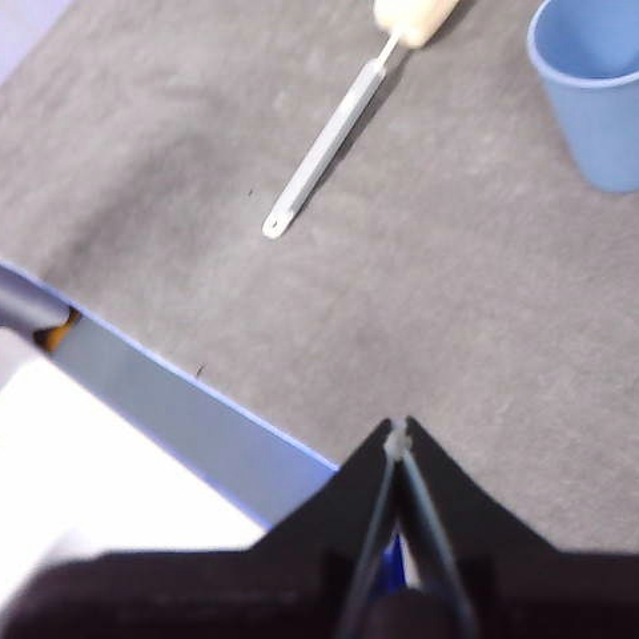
Operator: Placing a thin print of this photo face up on a lightbox and looking down, which side would the cup at pixel [617, 88] appear on: left or right?
Robot: right
Operator: If the cup at pixel [617, 88] were slid straight up to the top edge of the photo, would it still be in the left half?
Robot: no
Operator: If someone wants to set a spoon beside the brush at pixel [328, 132] on the side opposite the gripper, which side, left or right, in the camera's view should they use?
Robot: left
Operator: Someone says the cup at pixel [617, 88] is nearer to the camera than the brush at pixel [328, 132]. Are they right?
Robot: yes
